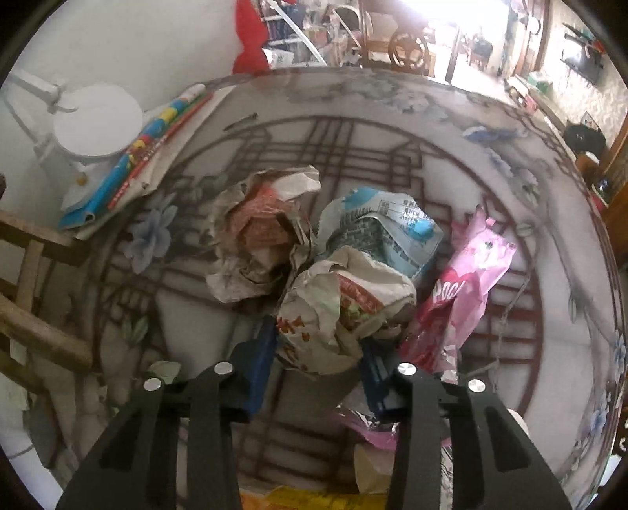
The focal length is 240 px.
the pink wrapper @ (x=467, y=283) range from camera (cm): 11.7
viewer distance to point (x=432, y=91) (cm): 30.1
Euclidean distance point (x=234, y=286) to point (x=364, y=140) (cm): 20.3
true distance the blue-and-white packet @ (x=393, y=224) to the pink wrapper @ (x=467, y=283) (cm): 5.6
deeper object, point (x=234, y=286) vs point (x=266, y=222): point (x=234, y=286)
